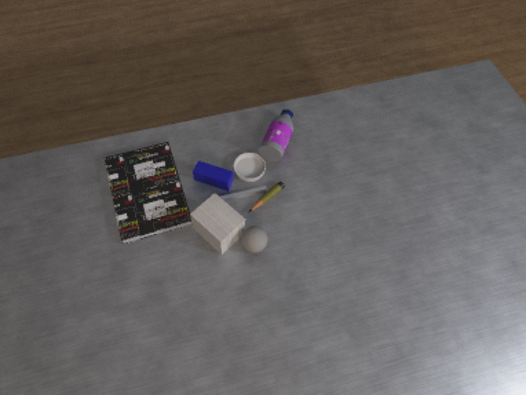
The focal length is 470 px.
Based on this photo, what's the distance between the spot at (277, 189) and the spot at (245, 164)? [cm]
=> 10.6
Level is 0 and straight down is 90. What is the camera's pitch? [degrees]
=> 60
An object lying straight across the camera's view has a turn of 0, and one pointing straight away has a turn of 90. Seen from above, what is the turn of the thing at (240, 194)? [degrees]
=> 17
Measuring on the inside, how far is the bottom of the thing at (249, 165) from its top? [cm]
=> 1.5
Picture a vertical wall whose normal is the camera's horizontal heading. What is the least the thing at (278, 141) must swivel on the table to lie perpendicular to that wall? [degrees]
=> 15
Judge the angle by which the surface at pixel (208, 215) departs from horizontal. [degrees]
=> 0
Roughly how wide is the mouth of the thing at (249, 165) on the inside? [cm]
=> 7.2
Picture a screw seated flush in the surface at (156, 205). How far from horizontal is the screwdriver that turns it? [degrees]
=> 90
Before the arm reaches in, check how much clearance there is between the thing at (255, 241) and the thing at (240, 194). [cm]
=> 9.3
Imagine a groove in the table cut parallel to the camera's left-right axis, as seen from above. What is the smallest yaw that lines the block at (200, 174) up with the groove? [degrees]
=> 19
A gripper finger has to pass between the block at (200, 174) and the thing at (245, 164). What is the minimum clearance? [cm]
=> 1.1
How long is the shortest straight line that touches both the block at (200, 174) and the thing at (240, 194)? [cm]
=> 1.5
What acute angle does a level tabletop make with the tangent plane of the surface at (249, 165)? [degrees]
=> 1
